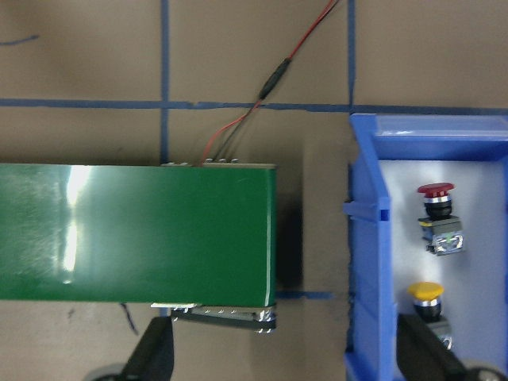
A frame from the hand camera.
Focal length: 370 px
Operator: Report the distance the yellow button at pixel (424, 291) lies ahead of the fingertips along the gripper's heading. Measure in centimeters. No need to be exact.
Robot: 25 cm
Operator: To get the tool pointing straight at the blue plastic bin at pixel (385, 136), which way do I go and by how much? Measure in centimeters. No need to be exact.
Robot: right 13 cm; up 9 cm
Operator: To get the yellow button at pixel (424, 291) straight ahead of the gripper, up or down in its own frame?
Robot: down
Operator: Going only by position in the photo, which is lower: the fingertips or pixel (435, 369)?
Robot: pixel (435, 369)
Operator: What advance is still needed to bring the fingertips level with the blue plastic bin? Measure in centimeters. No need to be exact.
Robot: 25 cm
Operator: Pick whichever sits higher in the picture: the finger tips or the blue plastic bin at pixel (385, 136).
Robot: the blue plastic bin at pixel (385, 136)
